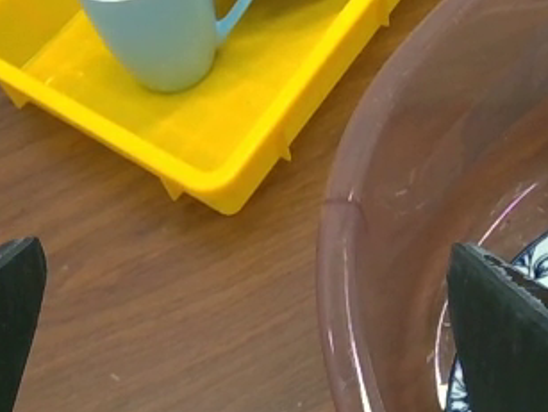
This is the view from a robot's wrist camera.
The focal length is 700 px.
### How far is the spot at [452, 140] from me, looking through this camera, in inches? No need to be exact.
13

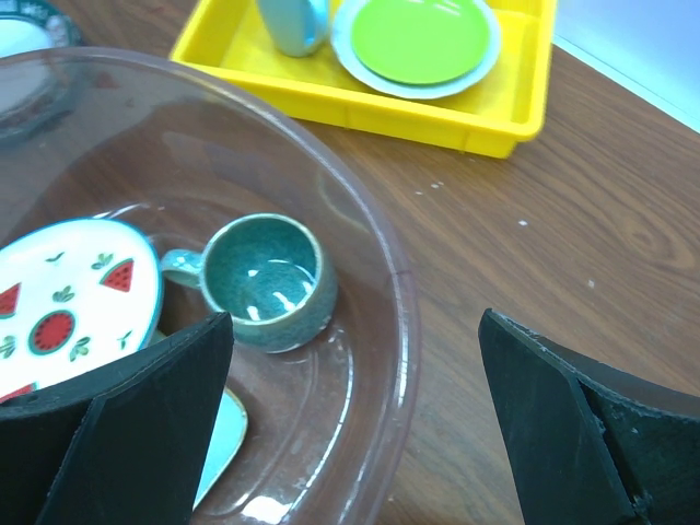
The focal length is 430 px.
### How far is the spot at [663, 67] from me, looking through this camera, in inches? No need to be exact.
19

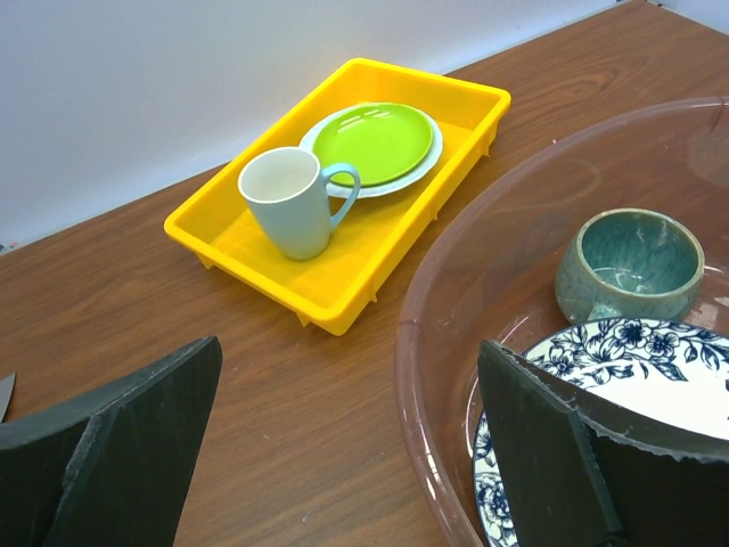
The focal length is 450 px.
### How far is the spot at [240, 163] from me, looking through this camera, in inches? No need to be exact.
21

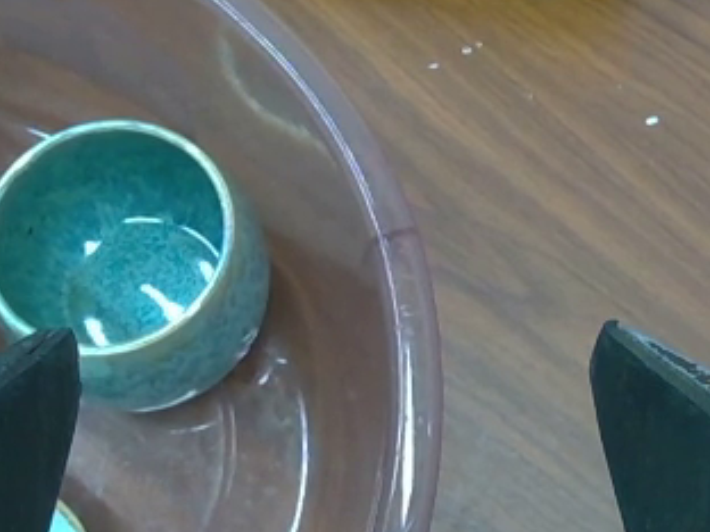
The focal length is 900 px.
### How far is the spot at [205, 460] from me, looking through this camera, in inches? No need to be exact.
15

